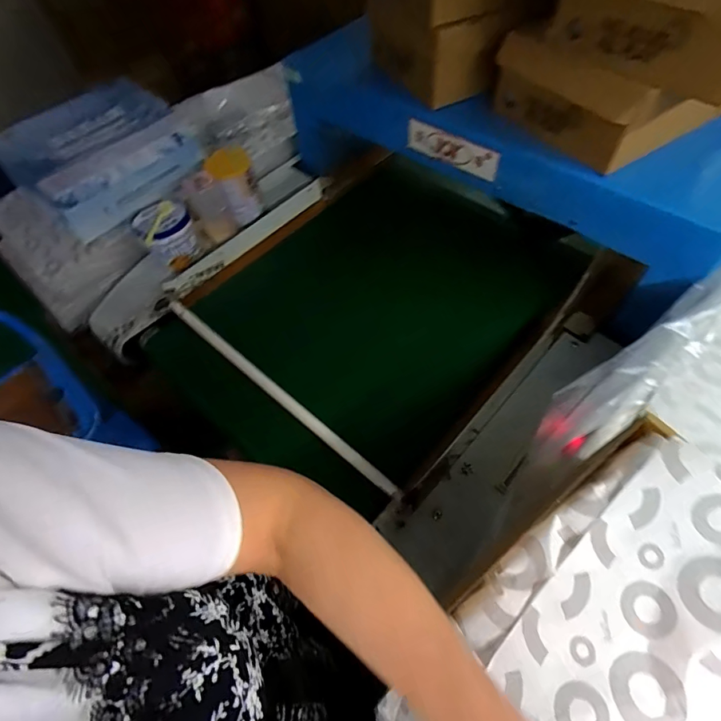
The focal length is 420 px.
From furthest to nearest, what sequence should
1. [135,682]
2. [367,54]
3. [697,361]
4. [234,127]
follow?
[234,127] → [367,54] → [697,361] → [135,682]

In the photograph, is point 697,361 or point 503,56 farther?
point 503,56

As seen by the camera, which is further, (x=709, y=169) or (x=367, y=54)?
(x=367, y=54)

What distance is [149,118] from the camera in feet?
3.034

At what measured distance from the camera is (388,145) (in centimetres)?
102.4

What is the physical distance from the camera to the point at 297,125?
1066mm

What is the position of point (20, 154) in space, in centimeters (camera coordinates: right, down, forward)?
(-74.1, -45.0, 92.1)

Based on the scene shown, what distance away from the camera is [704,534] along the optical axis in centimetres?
32.1

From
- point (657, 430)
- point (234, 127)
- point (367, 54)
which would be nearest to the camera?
point (657, 430)

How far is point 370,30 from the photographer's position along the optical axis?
2.750 ft

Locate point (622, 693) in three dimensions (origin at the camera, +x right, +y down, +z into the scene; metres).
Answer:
(0.181, 0.230, 0.292)

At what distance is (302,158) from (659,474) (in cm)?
105.9

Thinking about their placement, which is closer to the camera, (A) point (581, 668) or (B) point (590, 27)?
(A) point (581, 668)

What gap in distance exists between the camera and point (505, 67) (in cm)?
64.2

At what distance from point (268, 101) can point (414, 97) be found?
0.397 meters

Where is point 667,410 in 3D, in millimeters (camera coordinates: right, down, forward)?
(359, 59, 493)

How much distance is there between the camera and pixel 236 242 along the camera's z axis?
92.4cm

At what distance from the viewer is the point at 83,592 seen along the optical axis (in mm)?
167

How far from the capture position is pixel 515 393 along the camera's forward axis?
27.47 inches

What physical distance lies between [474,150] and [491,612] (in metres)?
0.676

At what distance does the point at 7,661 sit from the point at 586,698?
0.338m

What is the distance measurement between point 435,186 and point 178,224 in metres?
0.583

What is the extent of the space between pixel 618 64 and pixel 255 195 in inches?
27.08
